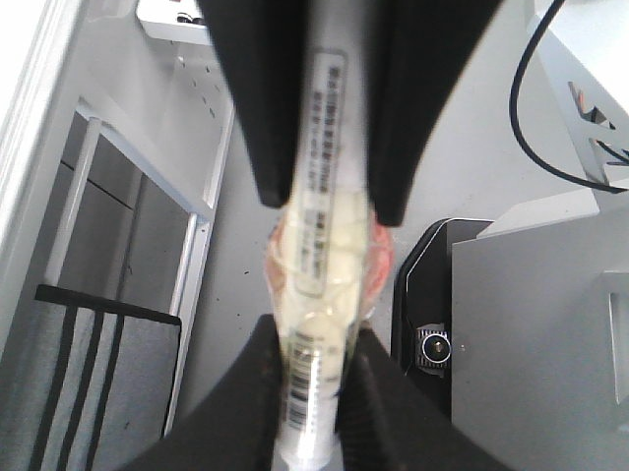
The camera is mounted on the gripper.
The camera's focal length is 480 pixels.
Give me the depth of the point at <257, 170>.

8.7 centimeters.

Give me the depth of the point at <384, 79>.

7.3 centimeters.

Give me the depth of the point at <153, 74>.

47.8 centimeters.

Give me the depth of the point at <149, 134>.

47.8 centimeters.

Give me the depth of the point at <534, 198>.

109.5 centimeters.

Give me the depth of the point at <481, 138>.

114.0 centimeters.

